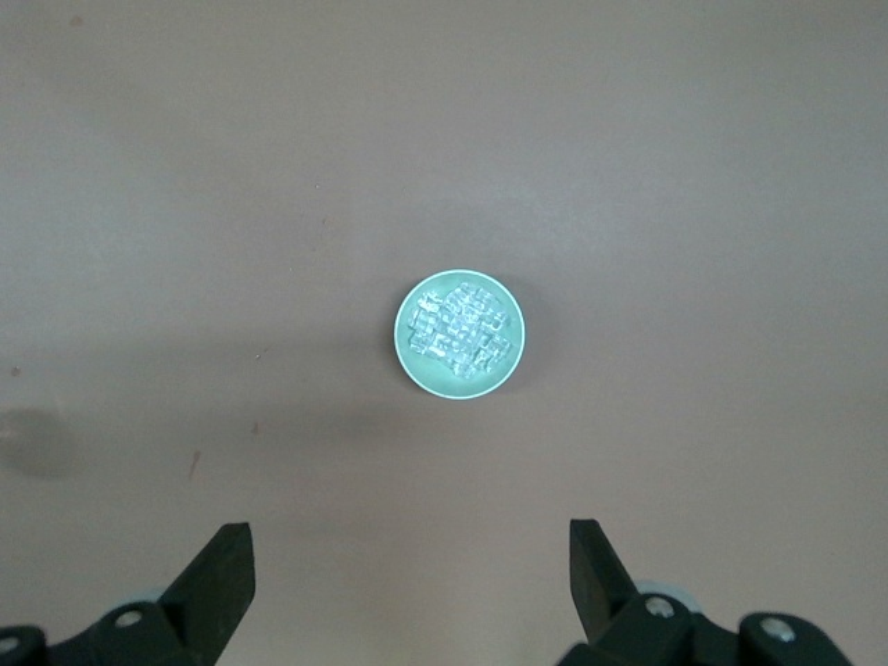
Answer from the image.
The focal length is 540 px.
Q: The bowl at (x=459, y=333) — depth in millimeters? A rough figure will do. Return JSON.
A: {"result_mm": 580}
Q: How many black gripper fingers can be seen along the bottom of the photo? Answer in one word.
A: Two
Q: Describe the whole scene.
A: A small mint-green container filled with clear, shiny cube-like pieces sits on a plain greyish-beige surface. The surface has a few faint marks and a darker smudge on the left. Two black parts of a gripper reach in from the bottom corners.
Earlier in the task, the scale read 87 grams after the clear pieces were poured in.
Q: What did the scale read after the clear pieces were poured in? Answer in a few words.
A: 87 grams
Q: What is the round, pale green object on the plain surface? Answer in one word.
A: Bowl
